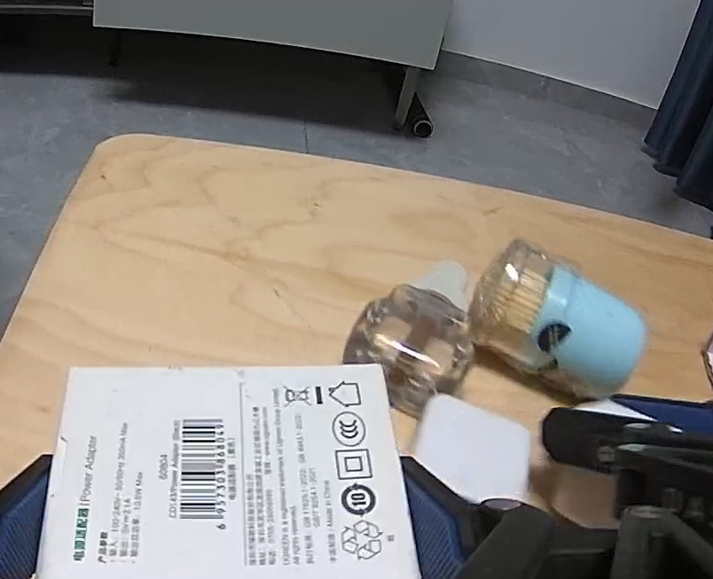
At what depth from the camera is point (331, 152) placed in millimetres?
1198

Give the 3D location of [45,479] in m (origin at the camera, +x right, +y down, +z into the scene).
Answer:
(-0.064, 0.040, 0.124)

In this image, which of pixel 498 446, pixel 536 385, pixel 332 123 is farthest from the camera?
pixel 332 123

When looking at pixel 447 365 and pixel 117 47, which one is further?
pixel 117 47

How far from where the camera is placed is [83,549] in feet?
0.372

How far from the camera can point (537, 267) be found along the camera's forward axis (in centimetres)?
27.0

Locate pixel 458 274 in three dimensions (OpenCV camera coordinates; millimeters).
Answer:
(45, -7, 290)

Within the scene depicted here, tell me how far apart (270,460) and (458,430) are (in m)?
0.097

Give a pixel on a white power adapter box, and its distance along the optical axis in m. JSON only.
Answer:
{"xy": [226, 485], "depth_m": 0.130}

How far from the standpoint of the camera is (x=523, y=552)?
0.089m

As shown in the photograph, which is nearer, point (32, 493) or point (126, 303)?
point (32, 493)

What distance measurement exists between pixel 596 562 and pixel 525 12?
1.670 meters

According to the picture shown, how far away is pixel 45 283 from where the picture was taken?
26.2 centimetres

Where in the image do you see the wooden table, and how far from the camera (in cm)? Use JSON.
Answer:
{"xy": [232, 235], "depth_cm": 31.7}

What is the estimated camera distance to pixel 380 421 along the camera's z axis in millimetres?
147

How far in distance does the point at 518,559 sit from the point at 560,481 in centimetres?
16.6

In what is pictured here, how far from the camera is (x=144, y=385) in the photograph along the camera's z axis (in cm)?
14.4

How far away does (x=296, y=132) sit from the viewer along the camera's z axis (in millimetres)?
1231

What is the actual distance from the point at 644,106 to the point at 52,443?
6.062 ft
